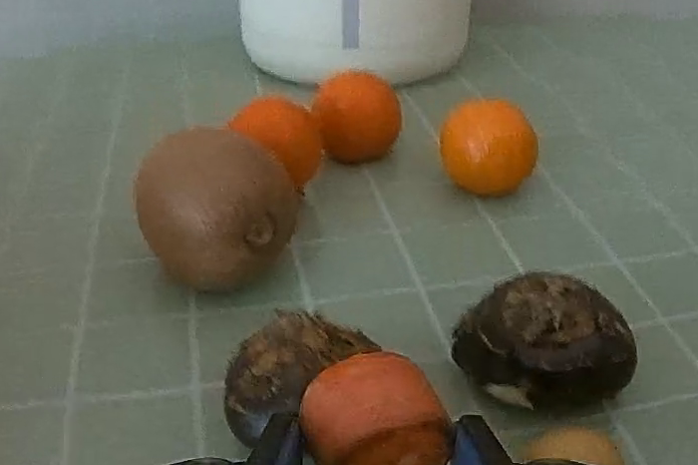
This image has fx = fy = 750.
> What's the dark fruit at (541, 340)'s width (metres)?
0.043 m
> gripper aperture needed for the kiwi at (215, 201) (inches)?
1.9 in
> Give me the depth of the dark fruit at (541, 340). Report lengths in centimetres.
18.7 cm
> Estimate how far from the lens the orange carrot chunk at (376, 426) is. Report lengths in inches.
5.3 in
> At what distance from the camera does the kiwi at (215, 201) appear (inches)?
8.7 in
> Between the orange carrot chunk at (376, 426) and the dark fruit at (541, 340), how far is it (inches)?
2.7 in
